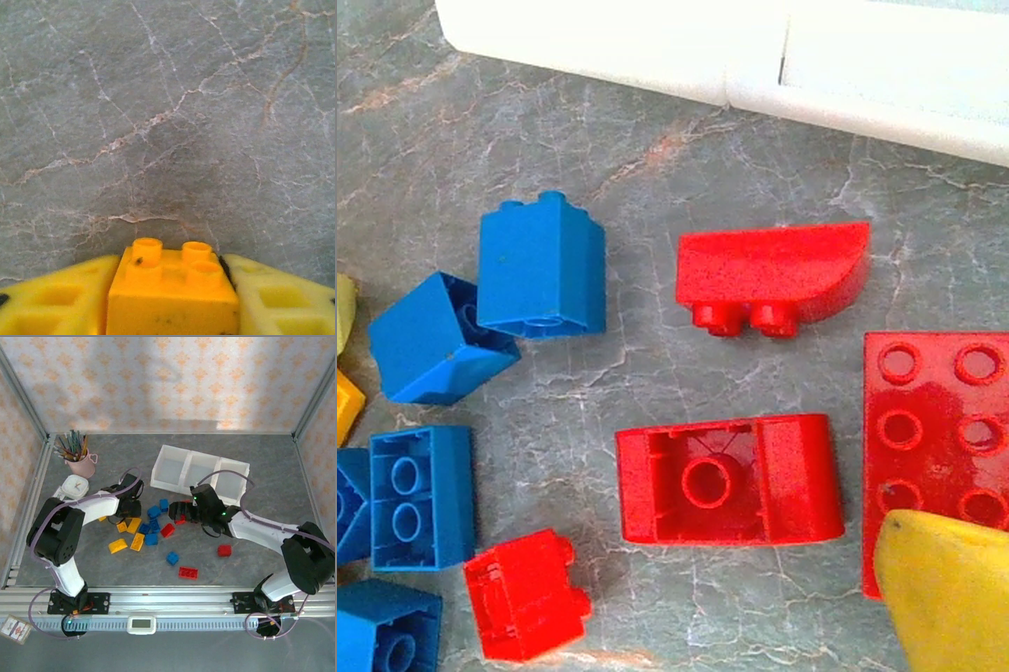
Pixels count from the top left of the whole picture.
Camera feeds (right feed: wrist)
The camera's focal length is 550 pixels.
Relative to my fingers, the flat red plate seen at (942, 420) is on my right.
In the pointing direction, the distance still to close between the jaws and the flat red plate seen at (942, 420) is 1.4 inches.
